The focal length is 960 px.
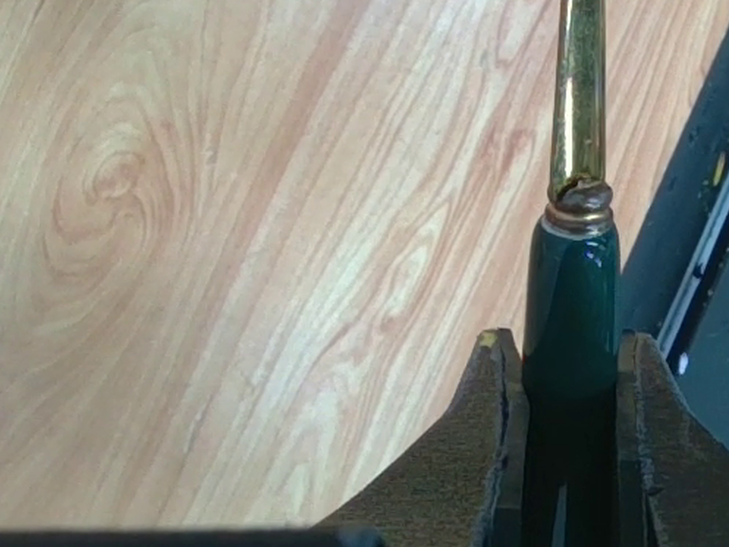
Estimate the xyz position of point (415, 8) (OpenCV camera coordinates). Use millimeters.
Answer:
(16, -83, 298)

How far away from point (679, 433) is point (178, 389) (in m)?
0.23

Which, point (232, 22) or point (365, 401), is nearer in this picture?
point (232, 22)

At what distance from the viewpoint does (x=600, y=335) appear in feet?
0.37

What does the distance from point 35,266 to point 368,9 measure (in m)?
0.12

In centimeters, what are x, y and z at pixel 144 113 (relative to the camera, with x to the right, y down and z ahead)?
(-6.0, -4.5, 28.7)

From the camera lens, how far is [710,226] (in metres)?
0.35

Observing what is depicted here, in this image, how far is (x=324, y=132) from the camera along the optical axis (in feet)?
0.98

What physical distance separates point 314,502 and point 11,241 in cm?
12.2

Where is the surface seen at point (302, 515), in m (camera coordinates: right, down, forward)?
(-0.018, 0.079, 0.327)

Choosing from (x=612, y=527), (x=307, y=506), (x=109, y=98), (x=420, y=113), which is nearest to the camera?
(x=612, y=527)

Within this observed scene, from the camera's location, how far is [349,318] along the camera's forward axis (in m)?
0.32

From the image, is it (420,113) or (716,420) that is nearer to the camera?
(420,113)

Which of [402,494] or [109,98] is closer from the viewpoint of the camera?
[402,494]

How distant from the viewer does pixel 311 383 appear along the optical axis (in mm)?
317

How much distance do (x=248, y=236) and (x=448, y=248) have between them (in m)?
0.06

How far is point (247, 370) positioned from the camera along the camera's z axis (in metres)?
0.31

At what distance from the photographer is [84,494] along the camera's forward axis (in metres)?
0.31

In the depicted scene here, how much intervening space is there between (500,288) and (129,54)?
0.14 meters

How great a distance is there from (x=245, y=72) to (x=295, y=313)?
75 millimetres

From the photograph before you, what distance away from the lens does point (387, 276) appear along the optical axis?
1.034 feet

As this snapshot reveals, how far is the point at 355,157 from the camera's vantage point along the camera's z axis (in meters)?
0.30

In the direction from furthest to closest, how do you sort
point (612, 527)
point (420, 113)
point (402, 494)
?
point (420, 113) → point (612, 527) → point (402, 494)
